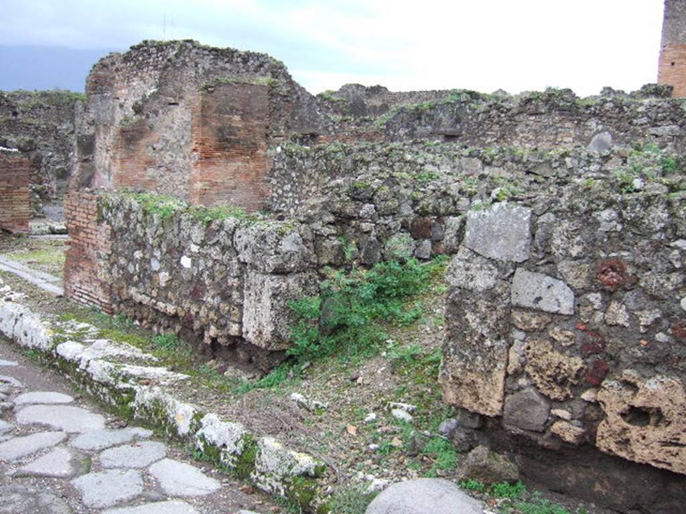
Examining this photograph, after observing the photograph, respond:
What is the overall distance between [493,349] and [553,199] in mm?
737

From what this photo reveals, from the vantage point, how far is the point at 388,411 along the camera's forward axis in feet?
12.5

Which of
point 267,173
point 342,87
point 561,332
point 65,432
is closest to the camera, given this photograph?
point 561,332

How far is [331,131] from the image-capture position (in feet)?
49.3

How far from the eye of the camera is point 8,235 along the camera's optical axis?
492 inches

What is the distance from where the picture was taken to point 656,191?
9.26 feet

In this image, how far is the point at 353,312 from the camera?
4785 millimetres

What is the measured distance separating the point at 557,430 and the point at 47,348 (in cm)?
451

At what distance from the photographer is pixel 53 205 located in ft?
66.3

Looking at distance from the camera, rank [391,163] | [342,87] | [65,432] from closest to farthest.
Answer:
[65,432], [391,163], [342,87]

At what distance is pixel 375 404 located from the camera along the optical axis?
12.8 feet

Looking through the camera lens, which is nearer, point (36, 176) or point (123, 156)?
point (123, 156)

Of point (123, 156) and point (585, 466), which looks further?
point (123, 156)

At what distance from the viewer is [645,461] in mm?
2770

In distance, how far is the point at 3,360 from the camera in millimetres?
6102

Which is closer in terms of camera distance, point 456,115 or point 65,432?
point 65,432

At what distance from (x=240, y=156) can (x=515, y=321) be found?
11.3 metres

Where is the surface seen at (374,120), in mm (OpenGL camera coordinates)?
(699, 3008, -15109)

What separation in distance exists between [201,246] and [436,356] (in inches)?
83.9

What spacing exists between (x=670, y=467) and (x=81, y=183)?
19056 mm

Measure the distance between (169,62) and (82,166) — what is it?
508cm

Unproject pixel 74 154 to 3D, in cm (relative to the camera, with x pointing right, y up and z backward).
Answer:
(-794, 302, -2038)

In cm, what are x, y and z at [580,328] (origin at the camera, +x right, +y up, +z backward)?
(101, -30, -292)
